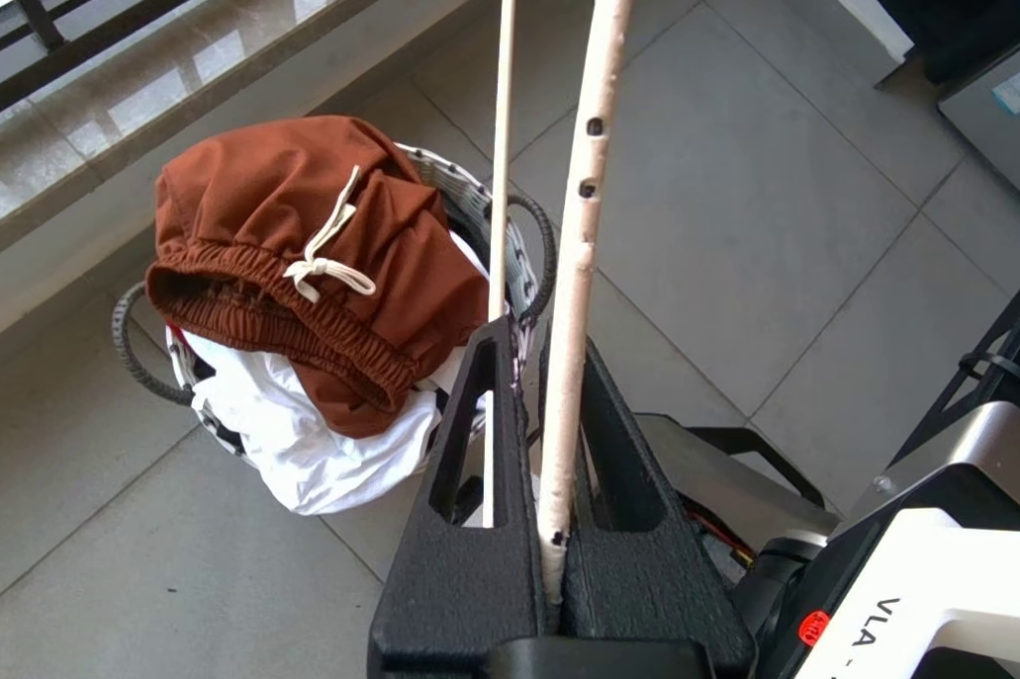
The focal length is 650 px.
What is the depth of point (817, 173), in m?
1.240
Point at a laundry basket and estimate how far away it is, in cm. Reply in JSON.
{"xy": [467, 196], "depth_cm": 71.0}
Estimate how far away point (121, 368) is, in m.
0.925
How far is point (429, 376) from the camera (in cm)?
64.8
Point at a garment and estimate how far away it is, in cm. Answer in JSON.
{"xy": [309, 270], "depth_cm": 52.9}
